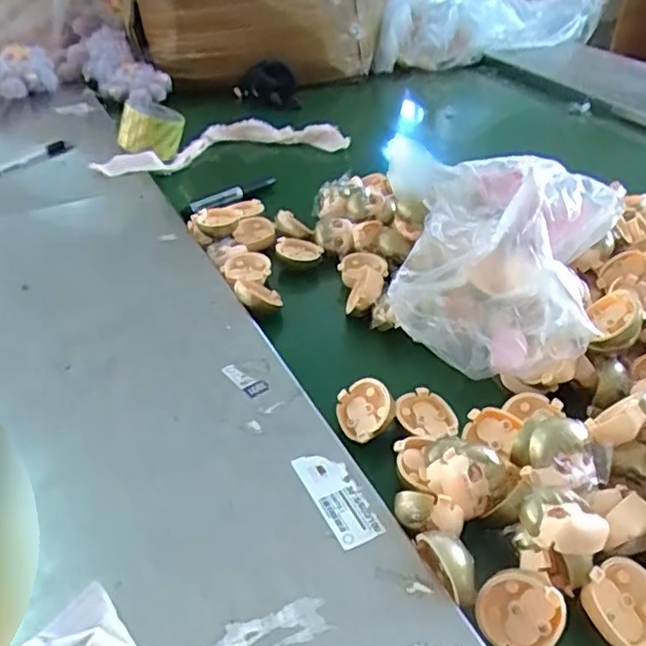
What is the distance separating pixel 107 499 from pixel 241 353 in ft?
0.539

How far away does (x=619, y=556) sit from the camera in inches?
15.15

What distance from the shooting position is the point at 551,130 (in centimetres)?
112.6

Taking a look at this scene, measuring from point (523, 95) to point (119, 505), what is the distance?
109.5cm

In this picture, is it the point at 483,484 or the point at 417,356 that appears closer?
the point at 483,484

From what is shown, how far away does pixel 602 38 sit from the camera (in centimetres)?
241.1

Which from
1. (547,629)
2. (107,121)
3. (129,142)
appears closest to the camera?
(547,629)

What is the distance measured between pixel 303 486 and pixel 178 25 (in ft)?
3.313

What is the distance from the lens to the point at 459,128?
1328 millimetres

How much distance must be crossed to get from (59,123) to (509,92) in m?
0.841

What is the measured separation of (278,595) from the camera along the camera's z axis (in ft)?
1.174

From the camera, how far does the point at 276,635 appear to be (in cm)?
34.1

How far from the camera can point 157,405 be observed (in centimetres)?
49.2

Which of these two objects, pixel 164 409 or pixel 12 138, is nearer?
pixel 164 409

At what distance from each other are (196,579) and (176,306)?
28.7 cm

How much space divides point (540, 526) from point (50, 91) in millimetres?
1123

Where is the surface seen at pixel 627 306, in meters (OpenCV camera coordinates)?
(0.243, -0.013, 0.490)

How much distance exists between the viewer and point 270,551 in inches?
15.03

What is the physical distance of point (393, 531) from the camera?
39.4 cm

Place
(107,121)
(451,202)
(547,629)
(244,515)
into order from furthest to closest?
1. (107,121)
2. (451,202)
3. (244,515)
4. (547,629)

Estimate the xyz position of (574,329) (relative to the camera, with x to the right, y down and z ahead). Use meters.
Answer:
(0.192, 0.005, 0.470)

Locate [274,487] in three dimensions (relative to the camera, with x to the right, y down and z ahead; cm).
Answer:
(-3.3, 11.2, 41.8)

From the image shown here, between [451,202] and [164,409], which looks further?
[451,202]
